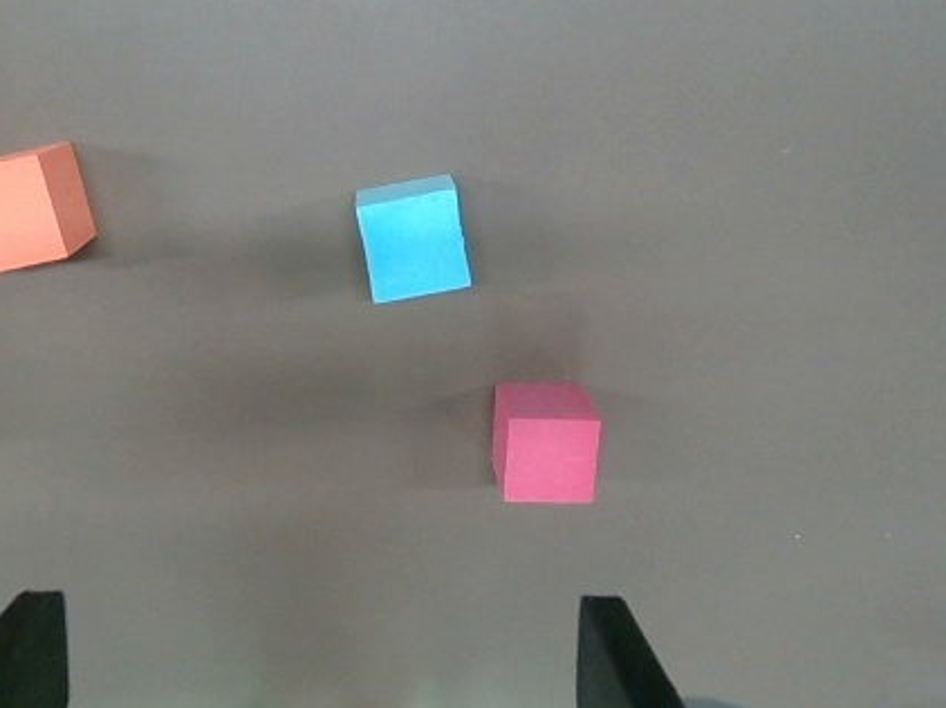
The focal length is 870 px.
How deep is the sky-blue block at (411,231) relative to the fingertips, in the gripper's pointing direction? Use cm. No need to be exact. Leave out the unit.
35

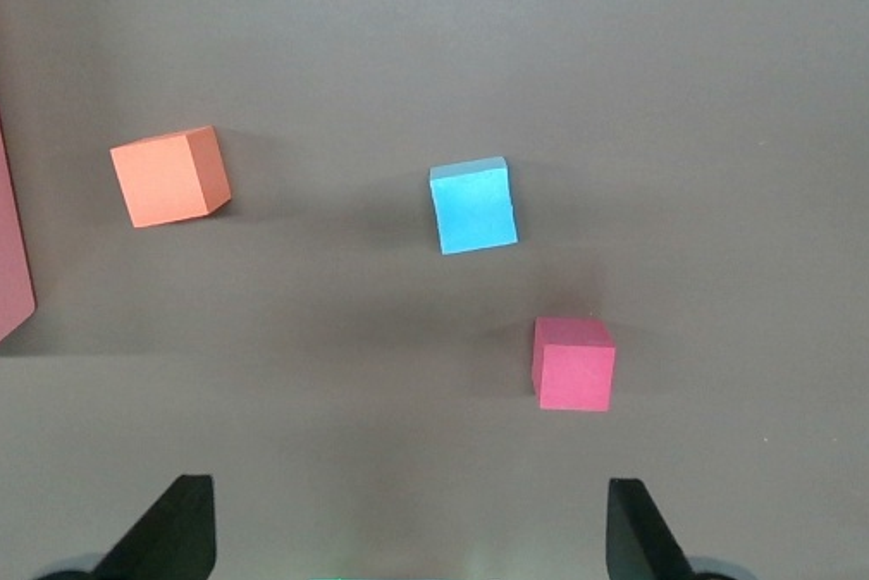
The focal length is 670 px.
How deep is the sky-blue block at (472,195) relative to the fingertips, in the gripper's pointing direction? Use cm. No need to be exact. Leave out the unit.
34

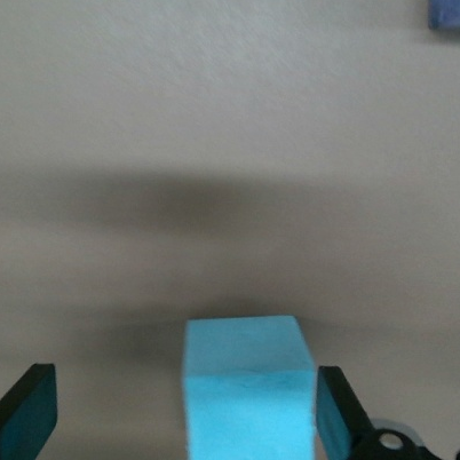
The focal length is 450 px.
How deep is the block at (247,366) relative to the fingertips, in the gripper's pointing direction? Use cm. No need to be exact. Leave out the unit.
4

